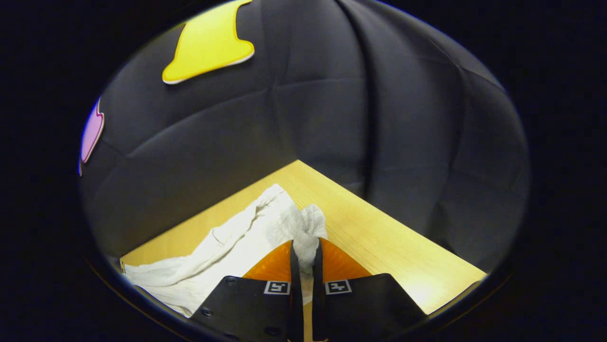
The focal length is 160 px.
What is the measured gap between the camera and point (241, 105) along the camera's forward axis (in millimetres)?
246

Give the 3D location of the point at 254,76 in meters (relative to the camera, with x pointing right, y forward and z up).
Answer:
(-0.096, 0.224, 0.217)

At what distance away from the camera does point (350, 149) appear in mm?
388

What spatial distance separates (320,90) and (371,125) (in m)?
0.16

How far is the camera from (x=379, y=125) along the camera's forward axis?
32.0 centimetres

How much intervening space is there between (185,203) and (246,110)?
27.3 centimetres

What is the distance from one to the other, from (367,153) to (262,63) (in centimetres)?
35.3

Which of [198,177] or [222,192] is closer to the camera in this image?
[198,177]

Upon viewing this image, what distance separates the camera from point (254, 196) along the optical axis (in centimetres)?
32.4

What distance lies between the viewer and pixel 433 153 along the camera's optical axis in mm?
280

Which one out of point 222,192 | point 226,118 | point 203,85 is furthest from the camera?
point 222,192

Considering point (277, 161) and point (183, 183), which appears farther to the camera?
point (277, 161)

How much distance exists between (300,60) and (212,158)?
31.6 centimetres

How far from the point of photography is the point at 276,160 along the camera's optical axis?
376 millimetres

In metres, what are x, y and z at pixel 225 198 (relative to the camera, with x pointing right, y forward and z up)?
(-0.199, 0.339, -0.068)

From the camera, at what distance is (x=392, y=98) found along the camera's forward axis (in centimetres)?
28.0

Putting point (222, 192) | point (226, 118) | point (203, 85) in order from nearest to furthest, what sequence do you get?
point (203, 85), point (226, 118), point (222, 192)

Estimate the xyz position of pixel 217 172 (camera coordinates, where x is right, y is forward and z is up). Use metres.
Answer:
(-0.187, 0.291, 0.005)

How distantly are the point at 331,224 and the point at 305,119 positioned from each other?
11.09 inches

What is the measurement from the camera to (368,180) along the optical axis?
415 millimetres

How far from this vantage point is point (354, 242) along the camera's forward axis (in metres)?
0.19

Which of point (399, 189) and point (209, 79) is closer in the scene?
point (209, 79)

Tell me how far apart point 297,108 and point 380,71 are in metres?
0.26
